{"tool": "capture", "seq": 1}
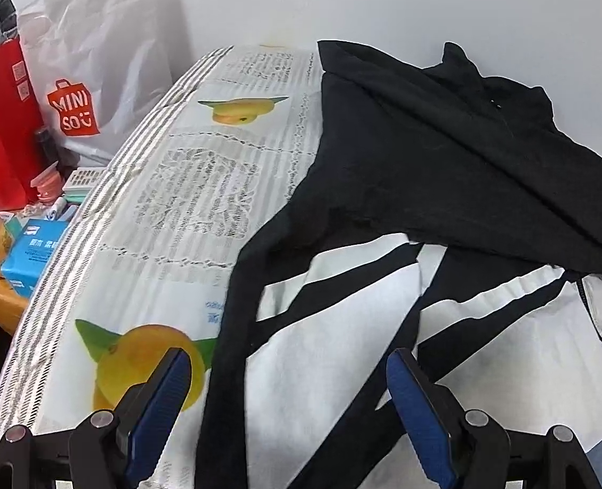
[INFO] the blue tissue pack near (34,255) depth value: 28.3 cm.
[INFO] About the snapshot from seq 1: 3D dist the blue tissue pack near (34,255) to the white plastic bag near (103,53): 27.1 cm.
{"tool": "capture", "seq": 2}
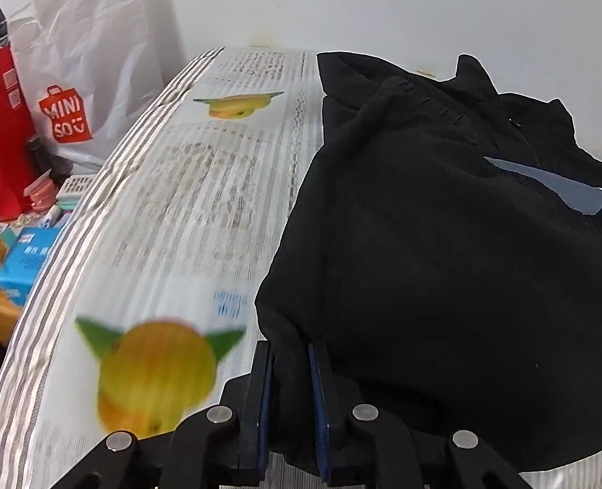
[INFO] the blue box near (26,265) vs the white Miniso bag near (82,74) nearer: The blue box.
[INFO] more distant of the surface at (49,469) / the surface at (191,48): The surface at (191,48).
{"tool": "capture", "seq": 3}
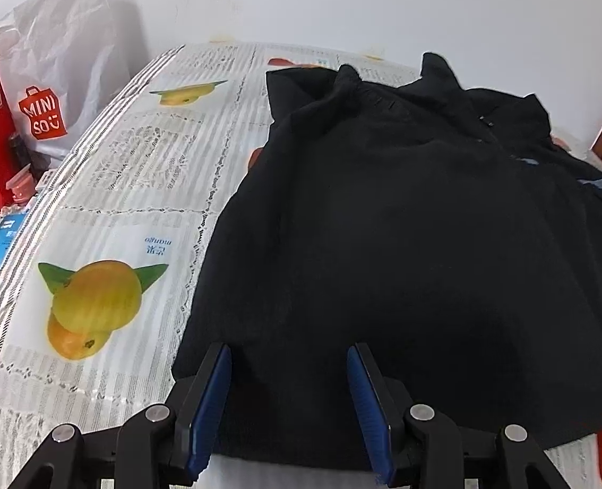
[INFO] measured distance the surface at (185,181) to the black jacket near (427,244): 16.1 cm.
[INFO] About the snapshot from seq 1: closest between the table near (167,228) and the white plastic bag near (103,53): The table.
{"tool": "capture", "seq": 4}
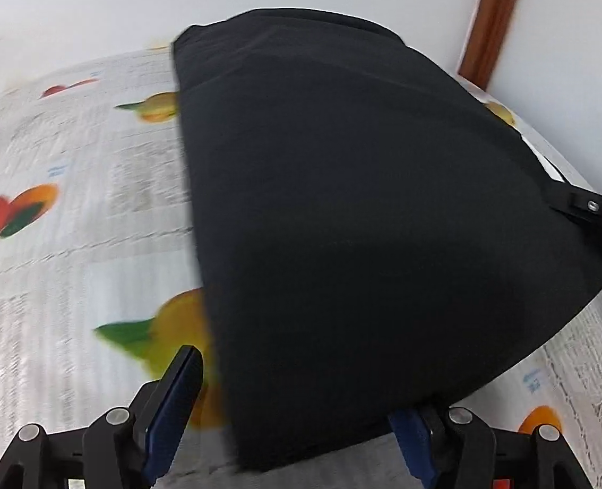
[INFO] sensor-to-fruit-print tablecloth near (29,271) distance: 13.3 cm.
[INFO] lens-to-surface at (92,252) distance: 14.8 cm.
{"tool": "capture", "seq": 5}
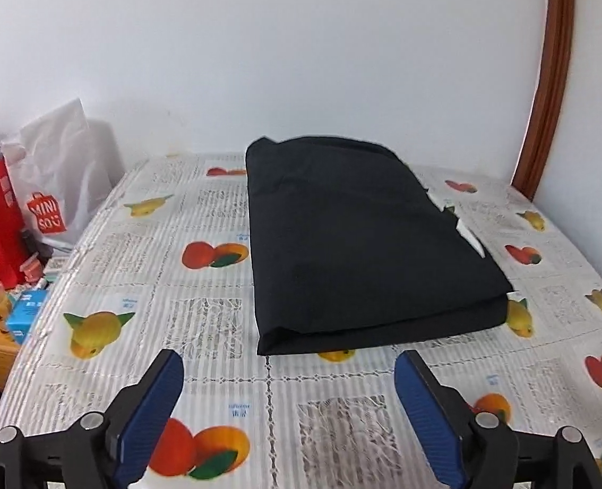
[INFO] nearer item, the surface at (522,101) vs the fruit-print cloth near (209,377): The fruit-print cloth near (209,377).
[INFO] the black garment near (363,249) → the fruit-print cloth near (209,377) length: 18.8 cm.
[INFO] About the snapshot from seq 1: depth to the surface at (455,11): 34.5 cm.
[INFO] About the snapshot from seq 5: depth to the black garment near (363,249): 32.2 cm.
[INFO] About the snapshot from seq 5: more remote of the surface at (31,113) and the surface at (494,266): The surface at (31,113).
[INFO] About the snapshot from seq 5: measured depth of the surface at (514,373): 26.8 cm.
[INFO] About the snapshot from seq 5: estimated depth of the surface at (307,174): 43.4 cm.
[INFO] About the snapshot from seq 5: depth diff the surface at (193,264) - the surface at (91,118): -19.3 cm.
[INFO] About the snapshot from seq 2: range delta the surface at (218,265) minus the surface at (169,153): -5.8 cm.
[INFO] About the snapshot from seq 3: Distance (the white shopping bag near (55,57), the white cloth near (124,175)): 32.1 cm.
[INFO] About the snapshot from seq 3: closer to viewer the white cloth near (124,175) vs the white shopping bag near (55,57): The white cloth.
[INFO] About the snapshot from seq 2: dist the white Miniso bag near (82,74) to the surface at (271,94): 26.8 cm.
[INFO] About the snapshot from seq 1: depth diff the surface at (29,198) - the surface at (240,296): 23.9 cm.
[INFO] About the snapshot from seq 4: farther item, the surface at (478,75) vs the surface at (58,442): The surface at (478,75).
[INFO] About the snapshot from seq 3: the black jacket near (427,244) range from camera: 16.8 cm.
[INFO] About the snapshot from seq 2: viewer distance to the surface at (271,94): 30.0 cm.
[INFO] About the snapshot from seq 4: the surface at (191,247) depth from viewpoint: 16.1 cm.
